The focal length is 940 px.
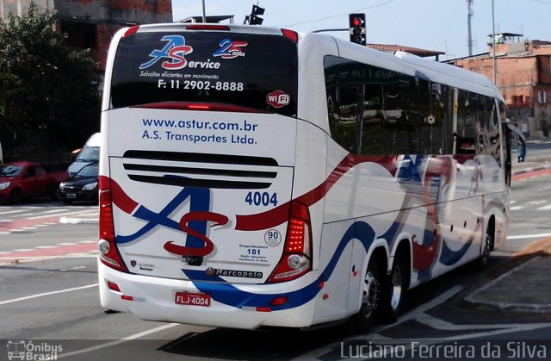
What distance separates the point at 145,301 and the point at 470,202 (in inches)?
295

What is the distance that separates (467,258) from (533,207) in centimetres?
1552

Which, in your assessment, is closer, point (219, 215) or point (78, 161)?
point (219, 215)

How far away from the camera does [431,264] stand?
1321 cm

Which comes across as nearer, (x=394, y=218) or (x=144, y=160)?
(x=144, y=160)

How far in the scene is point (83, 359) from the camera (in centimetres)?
908

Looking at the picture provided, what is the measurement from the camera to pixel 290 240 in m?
8.98

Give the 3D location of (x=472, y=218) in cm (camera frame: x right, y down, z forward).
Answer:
(326, 63, 1552)

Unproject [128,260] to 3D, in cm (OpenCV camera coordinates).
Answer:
(-148, 81, 945)

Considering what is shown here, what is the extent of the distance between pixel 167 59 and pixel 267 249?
214 cm

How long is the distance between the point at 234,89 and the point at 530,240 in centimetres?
1345

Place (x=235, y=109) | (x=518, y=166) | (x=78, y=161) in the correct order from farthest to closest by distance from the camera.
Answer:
(x=518, y=166)
(x=78, y=161)
(x=235, y=109)

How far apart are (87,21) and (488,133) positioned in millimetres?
42099

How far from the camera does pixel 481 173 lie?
15875 mm

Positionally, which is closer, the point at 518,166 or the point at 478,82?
the point at 478,82

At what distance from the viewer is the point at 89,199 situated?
1452 inches

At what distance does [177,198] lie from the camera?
9234 millimetres

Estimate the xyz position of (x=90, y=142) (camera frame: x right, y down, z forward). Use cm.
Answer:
(-791, -162, 4009)

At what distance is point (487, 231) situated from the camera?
55.4 ft

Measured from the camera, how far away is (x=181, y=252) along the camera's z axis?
922 centimetres

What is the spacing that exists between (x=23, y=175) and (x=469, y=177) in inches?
1104

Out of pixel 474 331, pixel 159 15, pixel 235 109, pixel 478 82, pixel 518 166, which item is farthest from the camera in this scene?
pixel 159 15

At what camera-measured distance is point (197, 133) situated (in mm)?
9156
